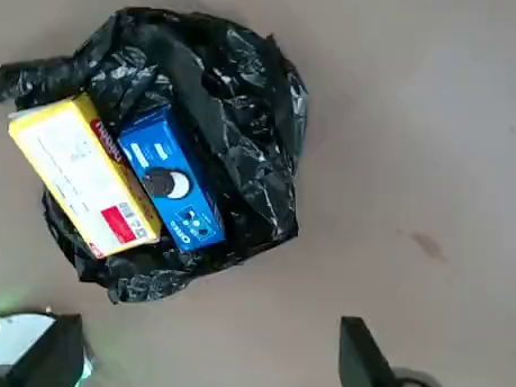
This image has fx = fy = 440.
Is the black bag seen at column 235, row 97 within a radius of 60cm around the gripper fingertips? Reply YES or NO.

YES

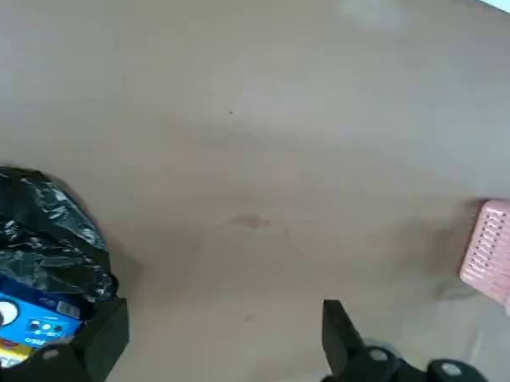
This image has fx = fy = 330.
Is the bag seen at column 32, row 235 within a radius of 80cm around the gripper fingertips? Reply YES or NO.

YES

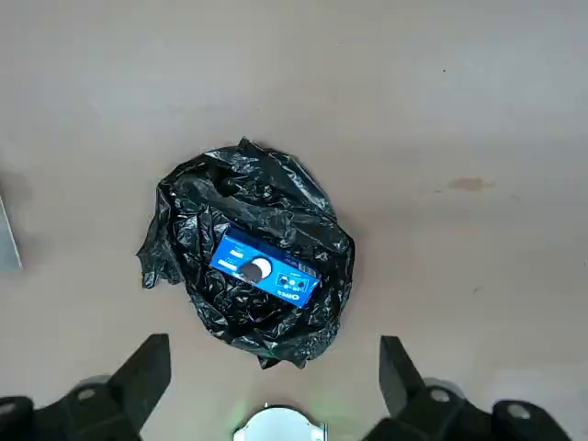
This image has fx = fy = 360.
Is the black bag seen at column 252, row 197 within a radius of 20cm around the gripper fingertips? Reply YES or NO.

NO

